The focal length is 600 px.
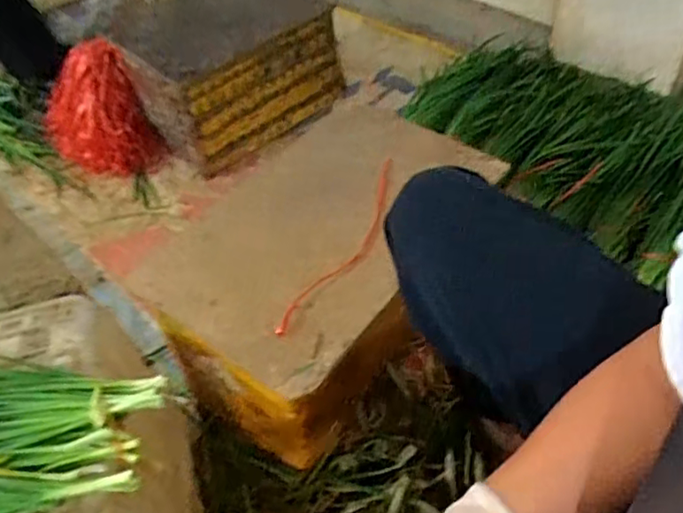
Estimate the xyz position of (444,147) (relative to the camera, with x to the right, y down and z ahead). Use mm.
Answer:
(149, -158, 862)

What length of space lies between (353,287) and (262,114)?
0.686 meters

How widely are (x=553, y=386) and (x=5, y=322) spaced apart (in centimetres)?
59.2

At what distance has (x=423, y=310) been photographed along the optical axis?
0.586 metres

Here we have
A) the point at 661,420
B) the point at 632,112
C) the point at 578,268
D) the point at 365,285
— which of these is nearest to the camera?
the point at 661,420

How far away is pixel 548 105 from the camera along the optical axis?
113.7 centimetres

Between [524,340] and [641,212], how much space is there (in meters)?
0.554

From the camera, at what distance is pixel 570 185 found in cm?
106.1

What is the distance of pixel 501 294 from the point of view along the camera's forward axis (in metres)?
0.561

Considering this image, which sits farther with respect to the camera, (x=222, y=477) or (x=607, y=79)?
(x=607, y=79)

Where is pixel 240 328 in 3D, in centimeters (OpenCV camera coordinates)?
(-11.8, 8.4, 69.6)

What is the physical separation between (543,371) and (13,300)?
39.08 inches

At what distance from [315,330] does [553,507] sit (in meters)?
0.367

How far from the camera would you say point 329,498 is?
80.9 centimetres

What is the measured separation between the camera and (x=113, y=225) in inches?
47.60

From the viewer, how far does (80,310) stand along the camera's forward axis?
682mm

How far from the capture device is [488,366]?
1.908 feet

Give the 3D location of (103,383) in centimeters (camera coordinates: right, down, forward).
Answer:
(-22.8, 12.2, 57.2)

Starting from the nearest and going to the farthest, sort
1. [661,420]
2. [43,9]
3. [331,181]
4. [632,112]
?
[661,420] < [331,181] < [632,112] < [43,9]

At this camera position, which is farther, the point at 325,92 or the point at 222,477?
the point at 325,92

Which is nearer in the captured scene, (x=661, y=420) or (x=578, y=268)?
(x=661, y=420)

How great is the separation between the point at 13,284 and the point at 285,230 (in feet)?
2.177

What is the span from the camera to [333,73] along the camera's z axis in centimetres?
136.6
